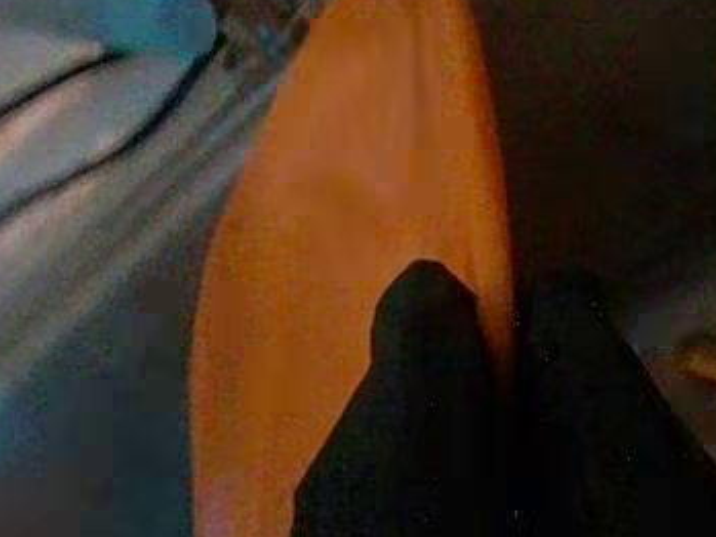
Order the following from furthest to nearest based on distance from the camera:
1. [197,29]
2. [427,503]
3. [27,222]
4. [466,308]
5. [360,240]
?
[27,222]
[197,29]
[360,240]
[466,308]
[427,503]

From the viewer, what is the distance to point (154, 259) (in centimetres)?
29.1

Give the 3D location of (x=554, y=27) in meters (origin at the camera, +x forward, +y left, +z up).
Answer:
(0.253, -0.062, 0.076)

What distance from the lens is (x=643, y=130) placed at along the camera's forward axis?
0.28 metres

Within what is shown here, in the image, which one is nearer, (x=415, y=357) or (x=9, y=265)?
(x=415, y=357)

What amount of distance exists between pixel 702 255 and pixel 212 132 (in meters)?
0.19

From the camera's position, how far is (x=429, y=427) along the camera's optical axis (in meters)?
0.07

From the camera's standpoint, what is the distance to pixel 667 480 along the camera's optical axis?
62 mm

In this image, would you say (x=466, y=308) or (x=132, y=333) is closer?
(x=466, y=308)

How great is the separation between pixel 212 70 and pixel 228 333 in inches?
4.30

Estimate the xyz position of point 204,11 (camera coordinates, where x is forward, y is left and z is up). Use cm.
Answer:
(26.3, 4.8, 8.1)

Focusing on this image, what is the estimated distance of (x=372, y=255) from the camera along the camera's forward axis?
0.17 metres

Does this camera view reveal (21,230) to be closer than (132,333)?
No

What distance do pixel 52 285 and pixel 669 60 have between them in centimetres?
23.6

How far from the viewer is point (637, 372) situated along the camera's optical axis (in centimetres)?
7.4

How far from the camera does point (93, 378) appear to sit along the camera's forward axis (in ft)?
1.02

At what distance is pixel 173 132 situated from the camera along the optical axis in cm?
32.4

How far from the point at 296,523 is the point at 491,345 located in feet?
0.09

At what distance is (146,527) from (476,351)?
29.1cm

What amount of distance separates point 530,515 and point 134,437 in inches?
10.76

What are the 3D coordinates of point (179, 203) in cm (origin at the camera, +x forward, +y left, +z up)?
(28.7, 6.0, 2.2)

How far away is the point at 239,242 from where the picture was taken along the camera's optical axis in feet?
0.89

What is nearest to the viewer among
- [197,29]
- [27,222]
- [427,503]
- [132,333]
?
[427,503]
